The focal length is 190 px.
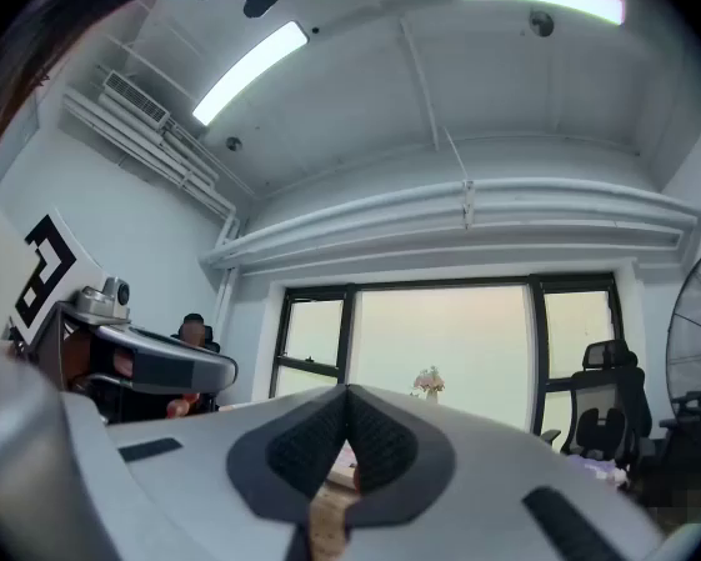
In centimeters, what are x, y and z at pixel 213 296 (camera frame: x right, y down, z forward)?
(-197.7, 21.3, 236.0)

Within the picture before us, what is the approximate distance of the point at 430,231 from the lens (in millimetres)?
1395

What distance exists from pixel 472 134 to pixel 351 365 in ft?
8.961

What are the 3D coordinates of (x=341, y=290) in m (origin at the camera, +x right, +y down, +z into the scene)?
(-0.095, 0.109, 2.049)

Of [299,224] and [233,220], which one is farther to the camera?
[233,220]

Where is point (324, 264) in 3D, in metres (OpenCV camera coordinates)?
(-0.267, -0.167, 1.915)

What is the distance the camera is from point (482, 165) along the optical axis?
1.428m

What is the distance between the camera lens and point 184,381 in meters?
0.094

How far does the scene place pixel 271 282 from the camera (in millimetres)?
2185

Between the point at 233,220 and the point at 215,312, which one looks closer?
the point at 215,312

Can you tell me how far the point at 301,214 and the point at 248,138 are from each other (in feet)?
4.002

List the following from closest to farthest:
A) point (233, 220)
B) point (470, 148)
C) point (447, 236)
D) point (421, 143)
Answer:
point (447, 236), point (470, 148), point (421, 143), point (233, 220)

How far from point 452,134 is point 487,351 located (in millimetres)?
2171

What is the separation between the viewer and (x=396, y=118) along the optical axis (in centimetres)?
162.2

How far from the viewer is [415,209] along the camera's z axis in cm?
123.3

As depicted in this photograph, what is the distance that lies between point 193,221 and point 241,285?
1162 millimetres

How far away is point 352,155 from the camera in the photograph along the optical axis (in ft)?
6.954

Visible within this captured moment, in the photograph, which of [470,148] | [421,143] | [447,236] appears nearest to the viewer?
[447,236]

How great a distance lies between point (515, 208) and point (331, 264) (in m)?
1.578

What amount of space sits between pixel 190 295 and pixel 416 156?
10.597ft

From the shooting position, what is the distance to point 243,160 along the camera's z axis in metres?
2.180

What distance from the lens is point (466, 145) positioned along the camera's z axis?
1.581m

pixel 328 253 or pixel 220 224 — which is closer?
pixel 328 253
